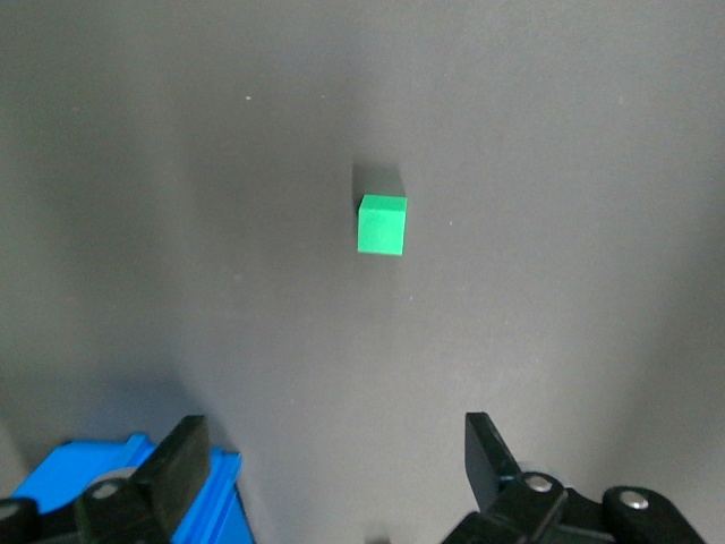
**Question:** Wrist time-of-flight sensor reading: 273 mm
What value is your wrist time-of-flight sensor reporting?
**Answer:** 273 mm

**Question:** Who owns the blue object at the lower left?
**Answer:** I can't tell who owns it from the photo.

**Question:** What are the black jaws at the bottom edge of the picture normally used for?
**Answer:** Gripping and picking up objects

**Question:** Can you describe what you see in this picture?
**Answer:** A small green block sits on a plain grey surface, with a blue plastic object at the lower left and black gripper fingers at the bottom edge.

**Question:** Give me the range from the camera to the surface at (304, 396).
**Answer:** About 47.8 centimeters

